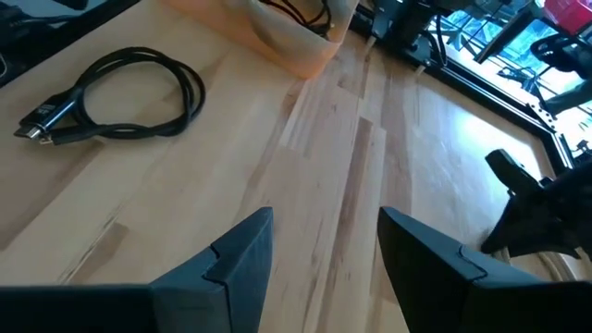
Which is closer: the point at (277, 309), the point at (520, 120)?
the point at (277, 309)
Could you estimate how far the point at (181, 205) is from the camera?
25.2 centimetres
Determine the distance from the point at (63, 200) to the point at (318, 232).
21.0 centimetres
Please report the distance between the lens and the point at (63, 200).
21.9 centimetres
How far are the point at (277, 309) and the point at (520, 120) from each other?
62.8 centimetres
